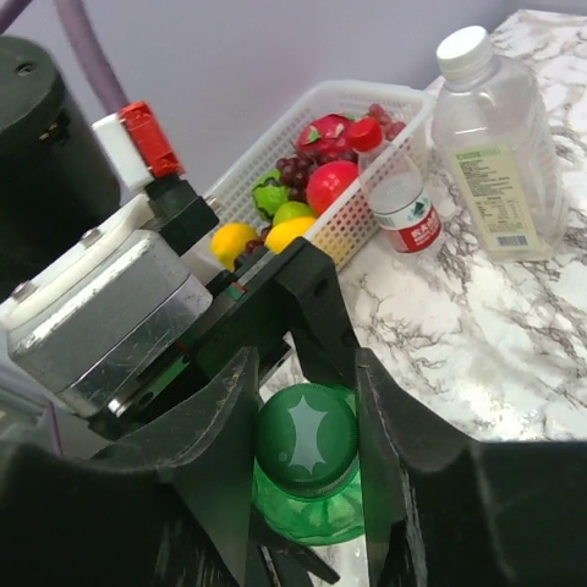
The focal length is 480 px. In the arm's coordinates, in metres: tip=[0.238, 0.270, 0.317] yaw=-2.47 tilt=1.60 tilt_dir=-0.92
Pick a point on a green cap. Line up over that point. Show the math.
Green cap: pixel (306, 435)
Going straight down, the gripper lands at: (519, 566)
Error right in the image ≈ 0.004 m
Error up in the image ≈ -0.030 m, ignoring height (the point only appears above the landing spot because of the viewpoint)
Image right, in the arm's axes = (cos(yaw), sin(yaw)) = (cos(-2.47), sin(-2.47)) = (-0.783, -0.622)
Image up, in the arm's axes = (-sin(yaw), cos(yaw)) = (0.622, -0.783)
Move = error right × image right + error up × image up = 0.004 × (-0.783, -0.622) + (-0.030) × (0.622, -0.783) = (-0.022, 0.021) m
Goal = tip + move = (0.238, 0.270) + (-0.022, 0.021) = (0.216, 0.291) m
Distance to move = √((-0.022)² + 0.021²) = 0.030 m
Lined up before the move (within 0.02 m)? 0.030 ≥ 0.02, so no
